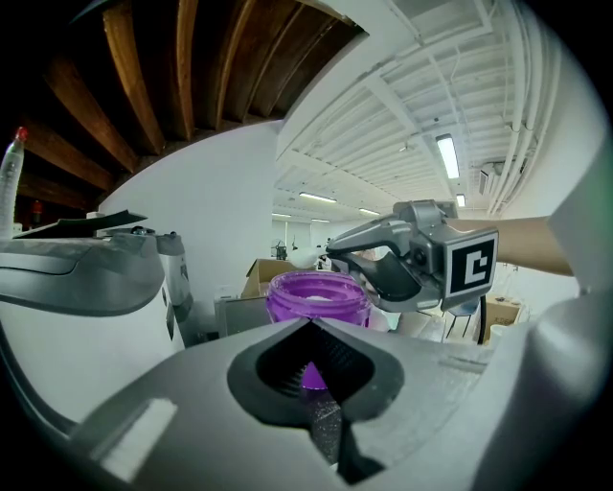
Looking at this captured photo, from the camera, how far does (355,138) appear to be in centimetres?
174.6

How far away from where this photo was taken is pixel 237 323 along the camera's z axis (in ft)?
1.118

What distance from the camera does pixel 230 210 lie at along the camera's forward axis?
1.267 metres

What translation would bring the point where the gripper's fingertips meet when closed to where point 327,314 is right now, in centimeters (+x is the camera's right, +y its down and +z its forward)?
(1.4, 2.4, 4.5)

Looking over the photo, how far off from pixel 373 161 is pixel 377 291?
2.916 m

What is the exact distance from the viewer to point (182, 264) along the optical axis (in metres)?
0.765

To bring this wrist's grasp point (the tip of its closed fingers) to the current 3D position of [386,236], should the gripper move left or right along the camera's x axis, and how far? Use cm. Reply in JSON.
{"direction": "right", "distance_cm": 8.3}

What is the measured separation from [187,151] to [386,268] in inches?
63.90

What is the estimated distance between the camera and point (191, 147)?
0.918m

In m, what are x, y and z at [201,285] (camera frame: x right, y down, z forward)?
(-1.003, 0.365, 1.163)

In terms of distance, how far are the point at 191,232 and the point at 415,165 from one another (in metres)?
3.478

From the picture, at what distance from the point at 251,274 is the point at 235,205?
0.745 meters

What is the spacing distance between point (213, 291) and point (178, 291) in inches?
24.27

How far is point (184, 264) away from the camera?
2.627 ft

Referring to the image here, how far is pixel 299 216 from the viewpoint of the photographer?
549.2cm

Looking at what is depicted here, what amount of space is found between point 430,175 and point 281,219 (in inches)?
196.93

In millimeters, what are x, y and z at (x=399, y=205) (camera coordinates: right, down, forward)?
(123, -55, 170)

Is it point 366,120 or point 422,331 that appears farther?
point 366,120

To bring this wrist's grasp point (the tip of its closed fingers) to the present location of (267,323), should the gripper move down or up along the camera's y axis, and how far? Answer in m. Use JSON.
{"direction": "down", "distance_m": 0.157}

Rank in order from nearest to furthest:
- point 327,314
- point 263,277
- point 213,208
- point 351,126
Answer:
point 327,314
point 263,277
point 213,208
point 351,126

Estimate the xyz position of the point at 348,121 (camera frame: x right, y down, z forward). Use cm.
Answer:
(50.1, -155.7, 142.2)

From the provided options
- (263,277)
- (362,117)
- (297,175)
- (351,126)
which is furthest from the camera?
(297,175)

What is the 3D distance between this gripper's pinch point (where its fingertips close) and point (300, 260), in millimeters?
95

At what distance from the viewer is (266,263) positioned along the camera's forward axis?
3.318 ft

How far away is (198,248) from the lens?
1.122 m

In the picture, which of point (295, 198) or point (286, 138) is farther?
point (295, 198)

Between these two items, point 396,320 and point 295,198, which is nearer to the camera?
point 396,320
